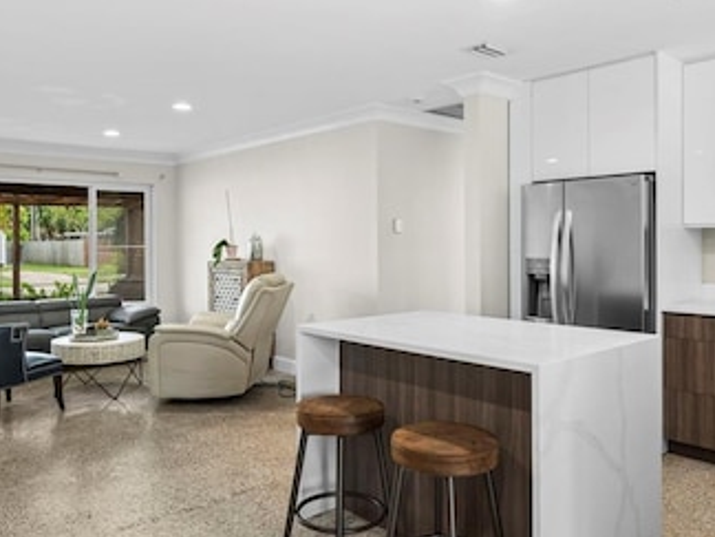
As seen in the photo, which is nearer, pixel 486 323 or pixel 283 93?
pixel 486 323

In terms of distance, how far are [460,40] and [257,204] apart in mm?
3766

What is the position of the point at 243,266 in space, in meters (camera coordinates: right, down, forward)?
(-1.17, -0.04, 6.84)

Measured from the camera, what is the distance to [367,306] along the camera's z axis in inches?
231

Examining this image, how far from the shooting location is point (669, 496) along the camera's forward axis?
358 cm

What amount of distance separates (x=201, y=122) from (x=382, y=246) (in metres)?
2.13

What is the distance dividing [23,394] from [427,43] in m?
4.59

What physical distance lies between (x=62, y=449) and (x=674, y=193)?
423cm

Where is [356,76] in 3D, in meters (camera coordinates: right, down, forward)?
(-0.01, -1.36, 4.64)

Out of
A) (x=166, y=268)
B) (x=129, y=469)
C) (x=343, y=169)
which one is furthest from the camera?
(x=166, y=268)

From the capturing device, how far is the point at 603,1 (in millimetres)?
3216

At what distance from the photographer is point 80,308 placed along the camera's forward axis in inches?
241

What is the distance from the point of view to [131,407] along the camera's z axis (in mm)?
5382

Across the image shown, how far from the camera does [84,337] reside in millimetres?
5619

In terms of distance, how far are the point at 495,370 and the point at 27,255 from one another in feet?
22.0

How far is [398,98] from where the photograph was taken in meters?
5.36

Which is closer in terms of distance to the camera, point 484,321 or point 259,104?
point 484,321

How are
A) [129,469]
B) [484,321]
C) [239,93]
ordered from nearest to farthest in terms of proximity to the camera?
[484,321] → [129,469] → [239,93]

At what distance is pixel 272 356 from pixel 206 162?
266cm

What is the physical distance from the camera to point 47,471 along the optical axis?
3943 mm

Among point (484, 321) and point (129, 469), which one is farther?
point (129, 469)

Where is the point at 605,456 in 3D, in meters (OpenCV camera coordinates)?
(0.90, 0.67, 2.47)

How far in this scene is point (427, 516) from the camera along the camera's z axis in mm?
2963
